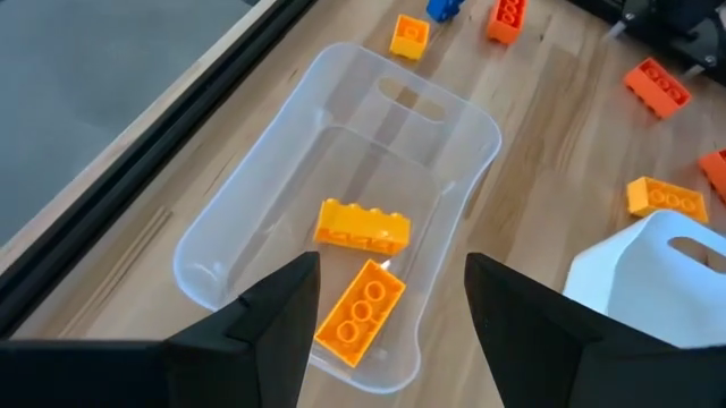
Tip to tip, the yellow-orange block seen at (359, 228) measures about 65mm.
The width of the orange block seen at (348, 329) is 33mm.
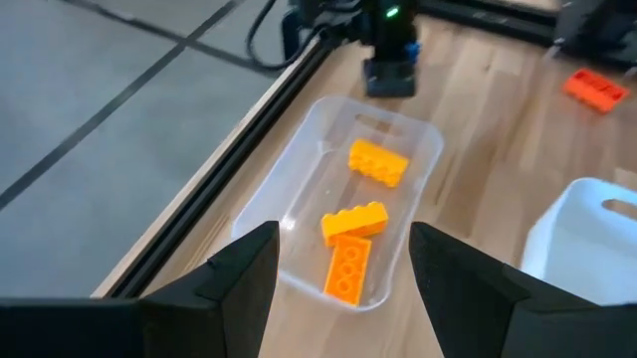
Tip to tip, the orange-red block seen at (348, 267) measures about 61mm.
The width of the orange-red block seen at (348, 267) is 33mm.
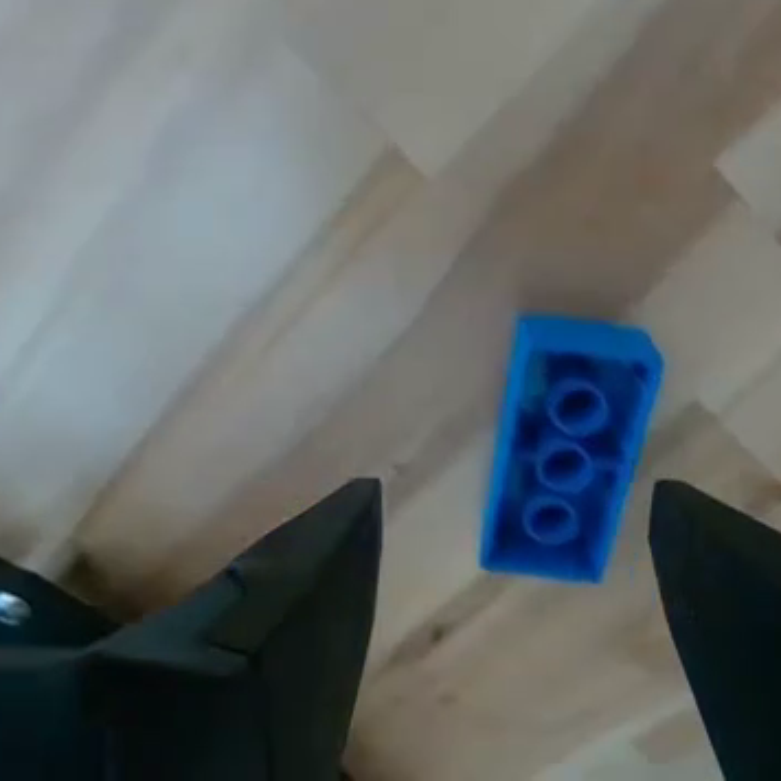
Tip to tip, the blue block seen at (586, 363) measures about 67mm.
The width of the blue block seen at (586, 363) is 34mm.
